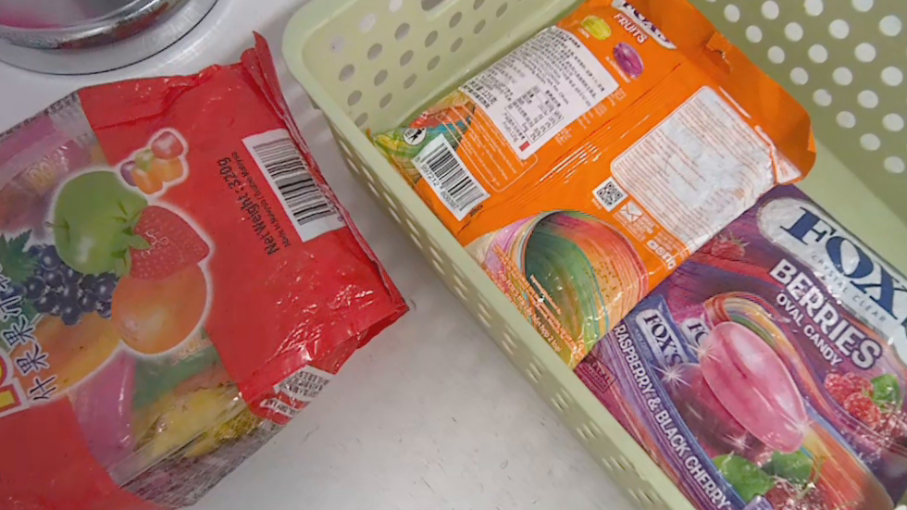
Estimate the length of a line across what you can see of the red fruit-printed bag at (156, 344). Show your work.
True size ≈ 14.9 cm
Edges: (33, 117), (225, 472)
Size in the image = √((225 − 33)² + (472 − 117)²) = 404 px
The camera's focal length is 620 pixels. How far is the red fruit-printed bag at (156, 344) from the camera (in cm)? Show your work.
Depth = focal length × true size ÷ size in the image = 620 × 14.9 ÷ 404 = 22.9 cm
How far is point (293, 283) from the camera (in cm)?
23.2
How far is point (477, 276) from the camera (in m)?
0.209
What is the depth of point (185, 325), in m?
0.225
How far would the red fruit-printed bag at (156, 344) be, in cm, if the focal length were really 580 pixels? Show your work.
Depth = focal length × true size ÷ size in the image = 580 × 14.9 ÷ 404 = 21.4 cm
